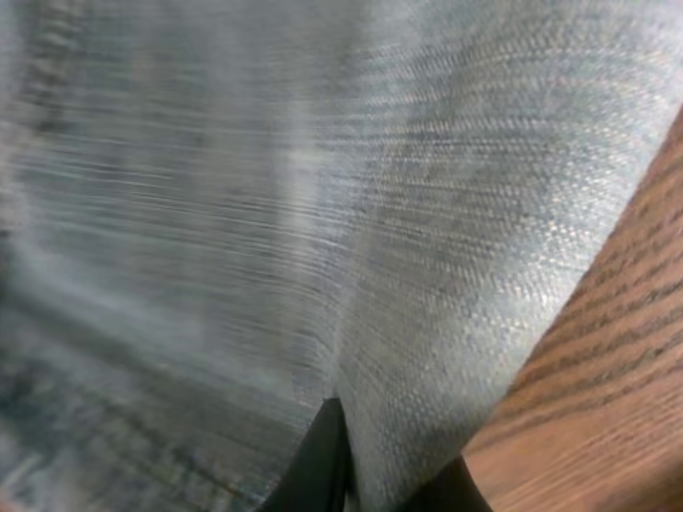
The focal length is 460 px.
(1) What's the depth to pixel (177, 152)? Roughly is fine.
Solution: 12 centimetres, roughly.
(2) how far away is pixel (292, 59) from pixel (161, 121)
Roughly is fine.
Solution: Straight line: 4 centimetres.
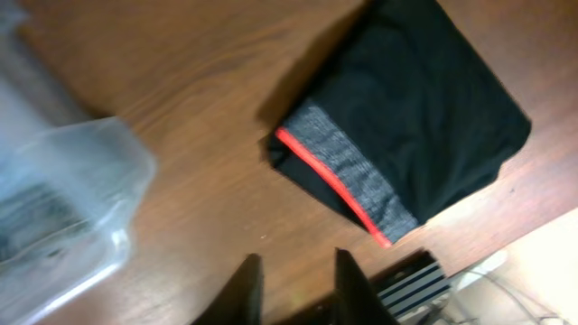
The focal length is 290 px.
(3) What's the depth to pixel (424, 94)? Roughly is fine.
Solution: 28 centimetres, roughly.
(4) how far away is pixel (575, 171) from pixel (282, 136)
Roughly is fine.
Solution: Straight line: 37 centimetres.
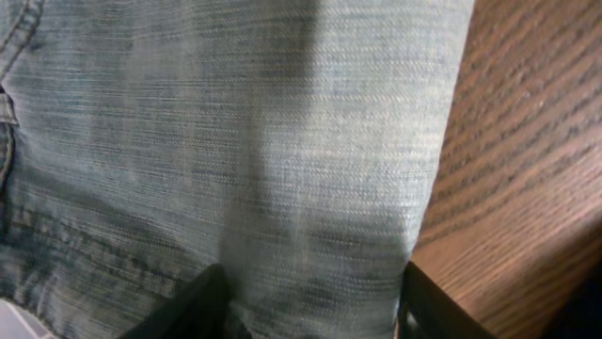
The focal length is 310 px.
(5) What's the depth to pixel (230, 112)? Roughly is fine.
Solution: 9 centimetres, roughly.
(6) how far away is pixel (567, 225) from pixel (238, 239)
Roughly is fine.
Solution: Straight line: 10 centimetres.
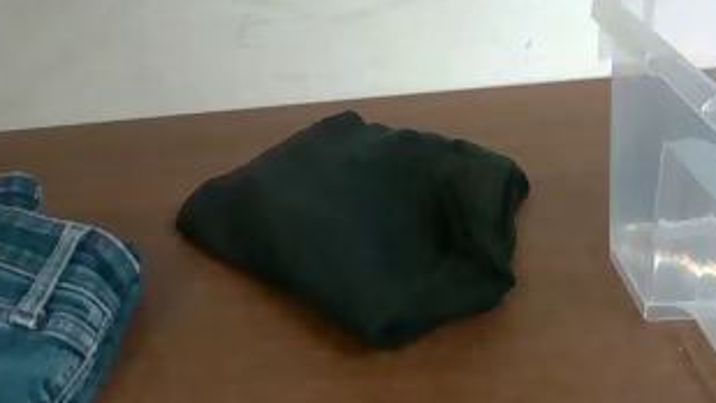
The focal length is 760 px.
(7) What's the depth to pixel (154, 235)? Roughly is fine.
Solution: 46 centimetres, roughly.
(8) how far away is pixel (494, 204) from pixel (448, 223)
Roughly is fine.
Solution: Straight line: 3 centimetres.
